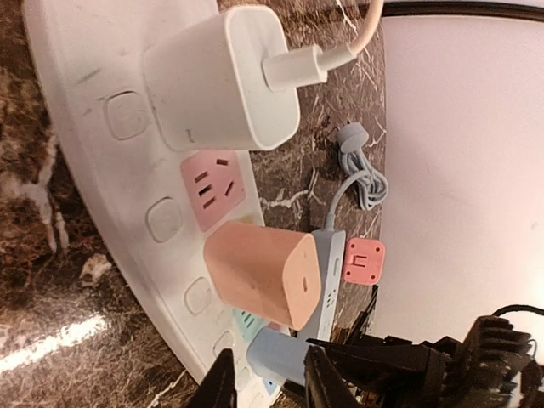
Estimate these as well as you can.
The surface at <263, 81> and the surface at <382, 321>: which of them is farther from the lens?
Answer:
surface at <382, 321>
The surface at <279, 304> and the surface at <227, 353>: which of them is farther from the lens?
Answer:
surface at <279, 304>
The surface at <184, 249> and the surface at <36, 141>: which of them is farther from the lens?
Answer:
surface at <184, 249>
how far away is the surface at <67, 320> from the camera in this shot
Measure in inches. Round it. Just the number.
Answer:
4
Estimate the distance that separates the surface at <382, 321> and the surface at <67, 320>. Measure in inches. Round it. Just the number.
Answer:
32
